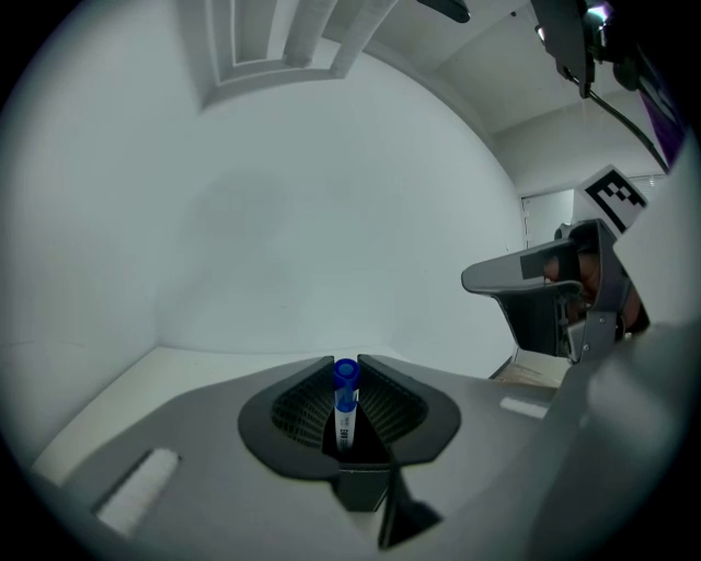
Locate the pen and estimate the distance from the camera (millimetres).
(x=345, y=404), 107 millimetres
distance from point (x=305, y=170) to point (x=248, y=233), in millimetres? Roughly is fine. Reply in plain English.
As the crow flies, point (x=305, y=170) to point (x=248, y=233) is 278 millimetres.
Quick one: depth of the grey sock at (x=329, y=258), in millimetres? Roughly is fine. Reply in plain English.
The camera can't see the grey sock from here.
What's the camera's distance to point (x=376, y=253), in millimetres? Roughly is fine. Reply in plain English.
From the lens, point (x=376, y=253) is about 597 millimetres away.
